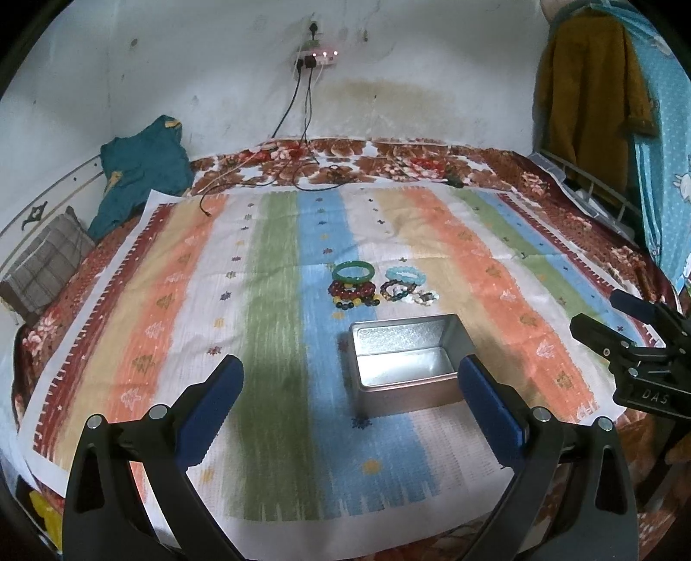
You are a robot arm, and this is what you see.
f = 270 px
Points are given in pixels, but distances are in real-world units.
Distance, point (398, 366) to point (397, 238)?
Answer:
317 mm
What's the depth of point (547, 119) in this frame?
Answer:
876 mm
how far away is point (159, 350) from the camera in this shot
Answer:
324 mm
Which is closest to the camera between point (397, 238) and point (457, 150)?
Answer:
Point (397, 238)
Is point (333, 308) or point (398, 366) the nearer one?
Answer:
Point (398, 366)
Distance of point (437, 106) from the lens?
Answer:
947 mm
